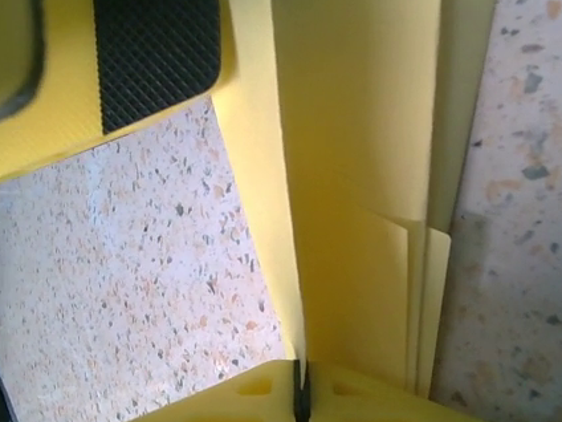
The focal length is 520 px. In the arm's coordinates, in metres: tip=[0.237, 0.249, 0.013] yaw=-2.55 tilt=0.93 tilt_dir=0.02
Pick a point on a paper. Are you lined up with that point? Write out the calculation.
Paper: at (359, 70)
Where the gripper would land if lowered vertically: (337, 376)
Gap right in the image ≈ 0.017 m
Gap up in the image ≈ 0.054 m
Image right, in the arm's axes = (cos(yaw), sin(yaw)) = (cos(-2.55), sin(-2.55)) = (-0.830, -0.558)
Image up, in the arm's axes = (-sin(yaw), cos(yaw)) = (0.558, -0.830)
Move = gap right × image right + gap up × image up = 0.017 × (-0.830, -0.558) + 0.054 × (0.558, -0.830) = (0.016, -0.054) m
Target = tip + move = (0.237, 0.249) + (0.016, -0.054) = (0.253, 0.195) m
Distance to move = √(0.016² + (-0.054)²) = 0.056 m
Lined up (within 0.02 m)? 0.056 ≥ 0.02, so no
